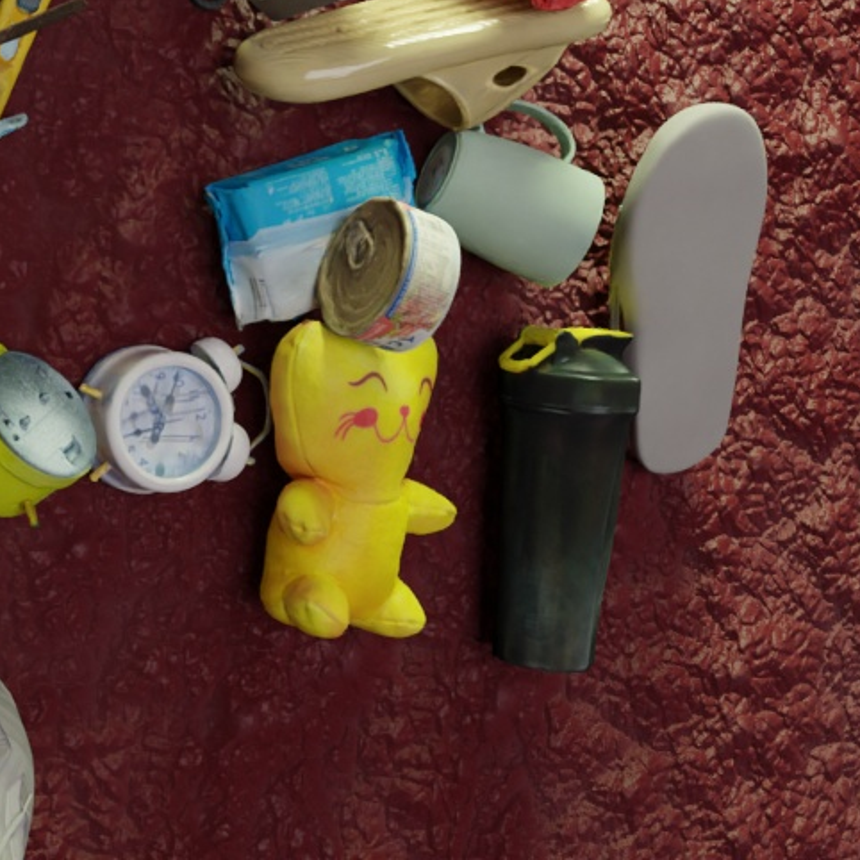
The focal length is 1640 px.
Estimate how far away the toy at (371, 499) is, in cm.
100.8
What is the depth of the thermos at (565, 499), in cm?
108.1
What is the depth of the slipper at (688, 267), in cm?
114.9
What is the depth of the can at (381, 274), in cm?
95.8
